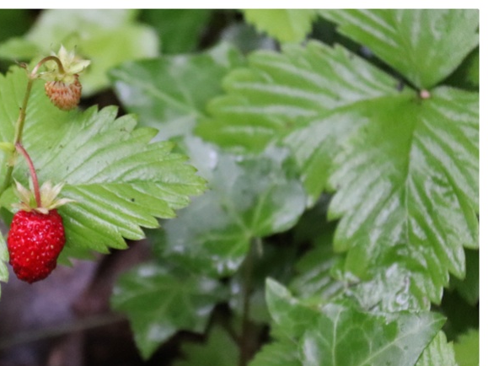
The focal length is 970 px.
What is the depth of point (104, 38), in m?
0.277
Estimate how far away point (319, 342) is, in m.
0.209
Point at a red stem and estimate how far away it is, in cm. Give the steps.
Location: (31, 172)
Edges: (20, 142), (40, 207)
Apparent size = √((40 - 20)² + (207 - 142)²) = 68 px
Physical size ≈ 1.3 cm
Depth = focal length × physical size / apparent size = 970 × 1.3 / 68 = 18.5 cm
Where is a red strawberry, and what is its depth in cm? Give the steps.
Location: (34, 244)
Edges: (28, 282), (40, 212)
Apparent size = √((40 - 28)² + (282 - 212)²) = 71 px
Physical size ≈ 1.3 cm
Depth = focal length × physical size / apparent size = 970 × 1.3 / 71 = 17.8 cm
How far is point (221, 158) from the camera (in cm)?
23.7
